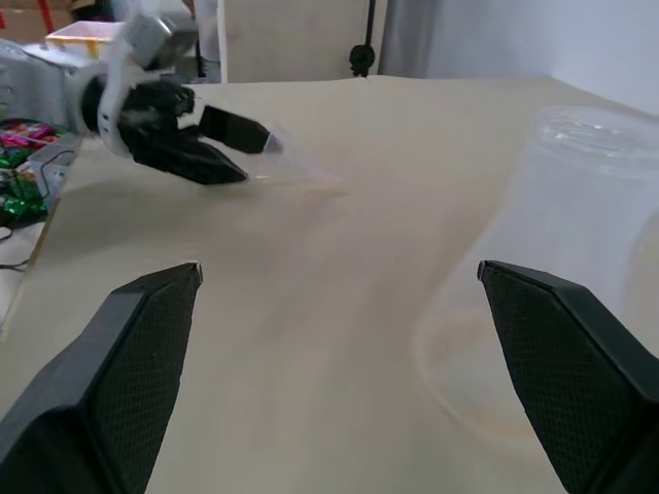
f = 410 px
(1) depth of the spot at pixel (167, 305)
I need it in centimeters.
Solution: 8.0 cm.
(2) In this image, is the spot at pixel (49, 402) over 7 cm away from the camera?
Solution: No.
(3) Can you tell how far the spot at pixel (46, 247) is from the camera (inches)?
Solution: 10.7 in.
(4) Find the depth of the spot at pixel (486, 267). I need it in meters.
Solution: 0.101 m.
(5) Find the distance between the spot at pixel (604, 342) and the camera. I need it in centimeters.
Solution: 6.3 cm.
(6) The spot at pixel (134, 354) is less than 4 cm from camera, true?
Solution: No.
